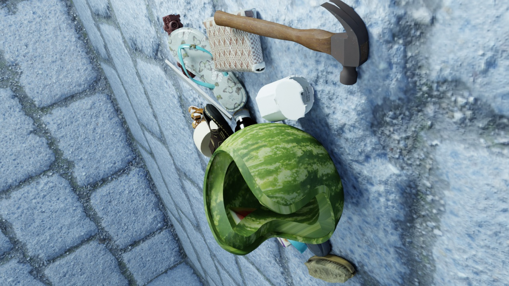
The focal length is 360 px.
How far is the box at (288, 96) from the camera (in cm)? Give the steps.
Opposite edges: (255, 98), (314, 98)
Real size parallel to the image plane ≈ 10.5 cm
Apparent size = 314 − 255 = 59 px
Distance from the camera = focal length × real size / apparent size = 360 × 10.5 / 59 = 64.1 cm
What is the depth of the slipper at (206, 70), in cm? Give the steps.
Opposite edges: (173, 31), (244, 104)
Real size parallel to the image plane ≈ 24.9 cm
Apparent size = √((244 − 173)² + (104 − 31)²) = 102 px
Distance from the camera = focal length × real size / apparent size = 360 × 24.9 / 102 = 87.9 cm
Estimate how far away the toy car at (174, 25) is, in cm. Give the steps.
Opposite edges: (176, 14), (191, 77)
Real size parallel to the image plane ≈ 17.5 cm
Apparent size = √((191 − 176)² + (77 − 14)²) = 65 px
Distance from the camera = focal length × real size / apparent size = 360 × 17.5 / 65 = 96.9 cm
